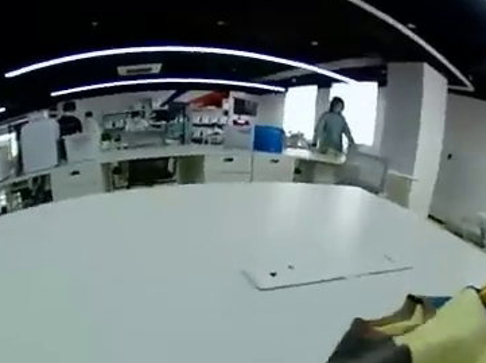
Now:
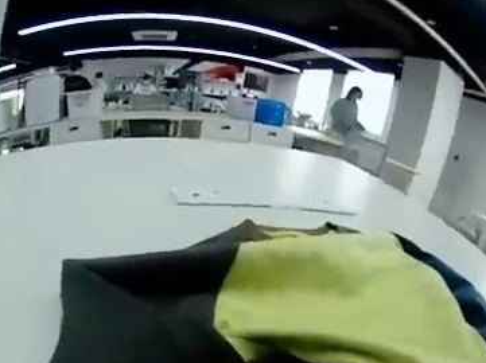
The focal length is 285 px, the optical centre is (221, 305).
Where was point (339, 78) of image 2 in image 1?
[325, 92]
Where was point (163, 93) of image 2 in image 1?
[153, 126]
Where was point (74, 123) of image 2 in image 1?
[74, 167]
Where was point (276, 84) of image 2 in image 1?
[263, 105]
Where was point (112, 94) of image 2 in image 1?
[104, 133]
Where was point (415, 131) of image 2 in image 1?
[406, 136]
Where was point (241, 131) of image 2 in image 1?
[244, 162]
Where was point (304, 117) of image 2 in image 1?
[297, 136]
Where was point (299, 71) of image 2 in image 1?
[284, 90]
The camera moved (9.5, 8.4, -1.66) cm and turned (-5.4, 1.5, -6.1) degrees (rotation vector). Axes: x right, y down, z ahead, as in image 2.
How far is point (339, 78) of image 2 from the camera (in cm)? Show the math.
Match in image 1: (325, 92)
Lens distortion: too large to triangulate
Depth by eye ≈ 432.0 cm
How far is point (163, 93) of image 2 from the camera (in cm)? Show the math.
Match in image 1: (153, 126)
Lens distortion: too large to triangulate
Depth by eye ≈ 429.1 cm
